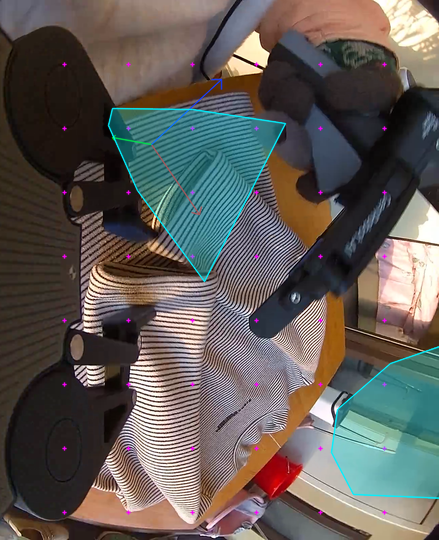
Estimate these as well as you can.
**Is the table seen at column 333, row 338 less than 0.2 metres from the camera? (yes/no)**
no

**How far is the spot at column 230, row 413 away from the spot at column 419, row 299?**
1.611 metres

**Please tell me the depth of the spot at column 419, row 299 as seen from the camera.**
1.187 metres

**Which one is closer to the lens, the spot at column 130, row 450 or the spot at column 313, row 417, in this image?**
the spot at column 130, row 450

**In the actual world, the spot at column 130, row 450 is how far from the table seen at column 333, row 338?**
0.409 metres

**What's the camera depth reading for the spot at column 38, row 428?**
0.040 metres

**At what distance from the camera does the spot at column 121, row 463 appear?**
0.170 metres

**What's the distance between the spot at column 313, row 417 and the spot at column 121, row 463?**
1.861 metres

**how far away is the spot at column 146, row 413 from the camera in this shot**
0.165 metres

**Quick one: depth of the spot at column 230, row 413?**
0.256 metres

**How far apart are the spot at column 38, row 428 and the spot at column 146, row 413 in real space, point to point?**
0.144 metres

